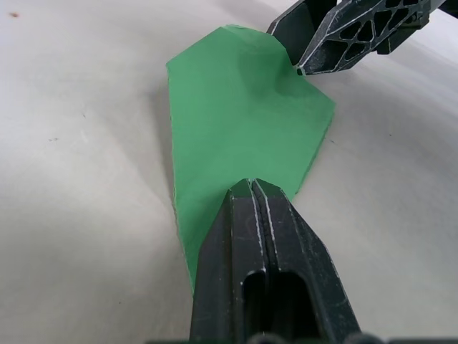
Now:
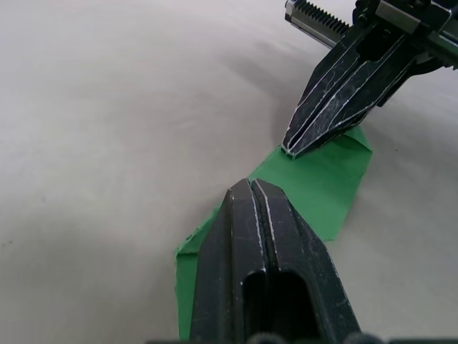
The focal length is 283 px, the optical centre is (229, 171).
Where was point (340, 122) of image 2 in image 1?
moved
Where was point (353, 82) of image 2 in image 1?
moved
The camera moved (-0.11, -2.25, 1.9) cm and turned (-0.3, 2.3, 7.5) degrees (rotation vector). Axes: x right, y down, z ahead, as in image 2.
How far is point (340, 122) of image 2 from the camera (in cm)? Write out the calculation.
Same point in image 1: it moved, so can't triangulate
Estimated depth ≈ 12.0 cm
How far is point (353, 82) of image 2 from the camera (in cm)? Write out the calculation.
Same point in image 1: it moved, so can't triangulate
Estimated depth ≈ 11.8 cm
